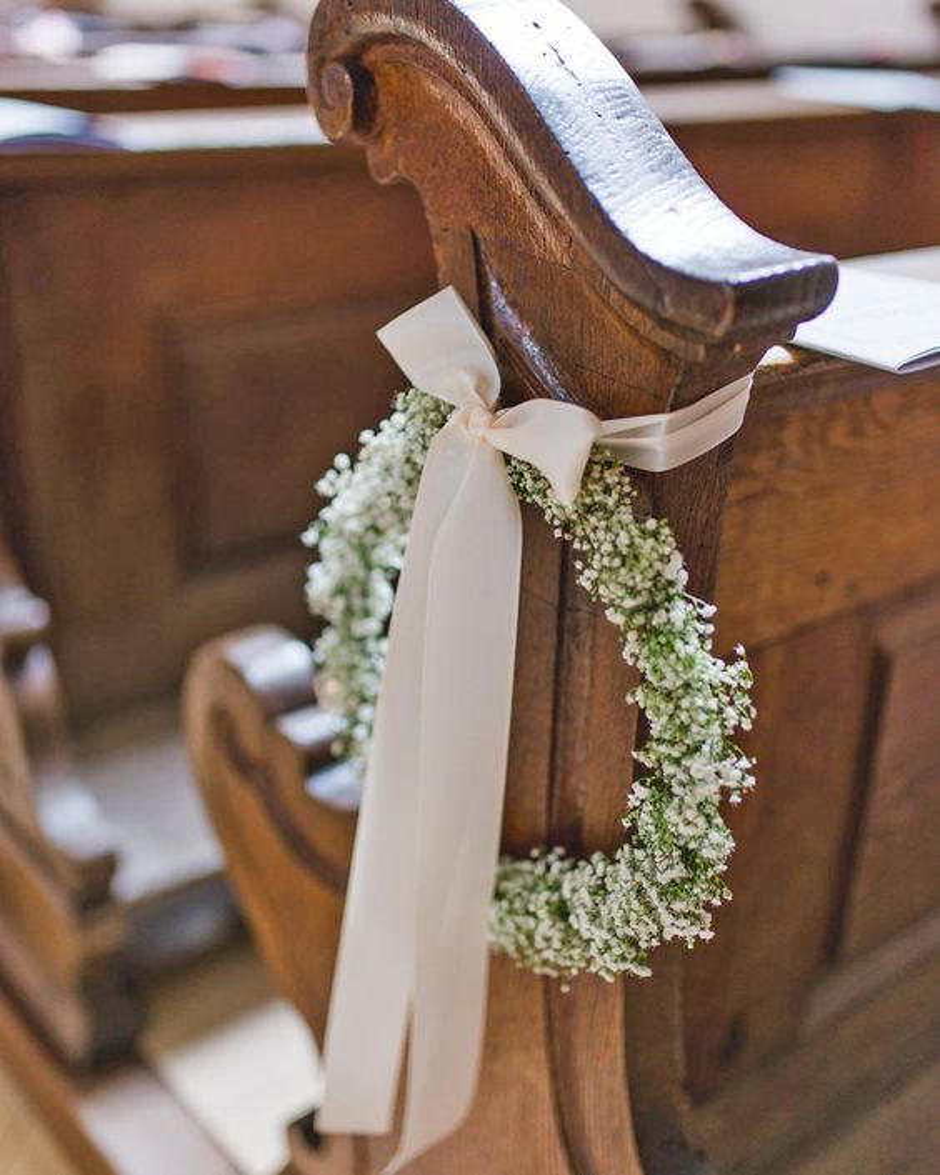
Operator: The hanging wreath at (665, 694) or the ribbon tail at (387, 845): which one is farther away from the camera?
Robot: the ribbon tail
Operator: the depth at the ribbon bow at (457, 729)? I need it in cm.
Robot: about 98.7 cm
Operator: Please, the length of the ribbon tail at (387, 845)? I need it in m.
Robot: about 0.380 m
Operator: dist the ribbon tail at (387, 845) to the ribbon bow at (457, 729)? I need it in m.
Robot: about 0.099 m
